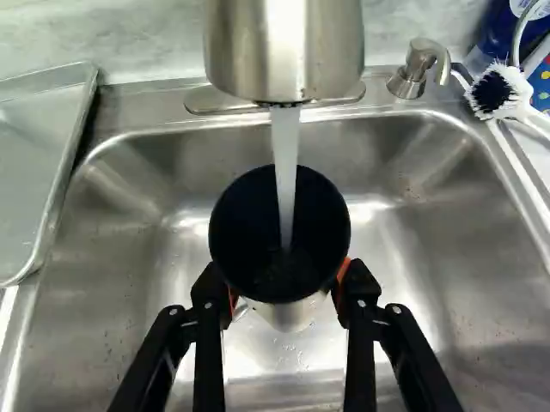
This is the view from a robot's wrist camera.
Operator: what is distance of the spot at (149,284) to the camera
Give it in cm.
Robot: 35.7 centimetres
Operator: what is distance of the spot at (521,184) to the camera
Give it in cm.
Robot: 24.4 centimetres
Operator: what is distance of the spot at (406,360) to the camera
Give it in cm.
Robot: 9.7 centimetres
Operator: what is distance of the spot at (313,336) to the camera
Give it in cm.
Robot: 36.8 centimetres
